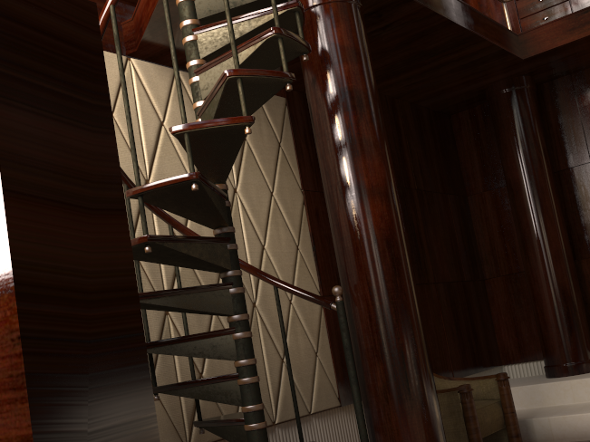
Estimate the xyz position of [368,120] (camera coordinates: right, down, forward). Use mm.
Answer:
(307, -418, 3374)

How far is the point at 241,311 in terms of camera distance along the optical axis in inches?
117

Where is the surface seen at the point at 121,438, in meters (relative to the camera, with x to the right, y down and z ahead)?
(-0.35, 0.44, 1.60)

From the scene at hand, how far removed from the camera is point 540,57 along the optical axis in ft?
16.1

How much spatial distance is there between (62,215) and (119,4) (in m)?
2.48

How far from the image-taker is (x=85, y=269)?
5.35 ft

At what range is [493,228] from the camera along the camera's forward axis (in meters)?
5.64

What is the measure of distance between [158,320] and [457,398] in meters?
1.44

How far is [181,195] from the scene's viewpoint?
2758mm

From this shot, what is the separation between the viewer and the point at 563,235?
5087mm

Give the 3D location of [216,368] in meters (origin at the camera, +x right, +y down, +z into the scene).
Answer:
(-0.36, 0.67, 3.63)

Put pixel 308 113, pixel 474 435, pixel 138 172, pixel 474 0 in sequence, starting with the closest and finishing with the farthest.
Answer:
pixel 138 172, pixel 474 435, pixel 308 113, pixel 474 0

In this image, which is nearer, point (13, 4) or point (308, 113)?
point (13, 4)

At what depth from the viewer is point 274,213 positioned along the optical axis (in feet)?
14.0

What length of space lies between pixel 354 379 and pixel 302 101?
6.78 ft

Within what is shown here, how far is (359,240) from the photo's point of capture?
3286mm

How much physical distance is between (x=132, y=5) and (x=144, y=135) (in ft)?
2.38

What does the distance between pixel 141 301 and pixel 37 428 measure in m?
1.38

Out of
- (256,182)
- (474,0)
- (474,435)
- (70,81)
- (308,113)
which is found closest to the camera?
(70,81)

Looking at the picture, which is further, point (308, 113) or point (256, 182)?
point (308, 113)

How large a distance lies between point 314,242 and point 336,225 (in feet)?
3.74

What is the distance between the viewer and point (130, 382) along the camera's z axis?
65.1 inches

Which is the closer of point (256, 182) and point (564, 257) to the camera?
point (256, 182)
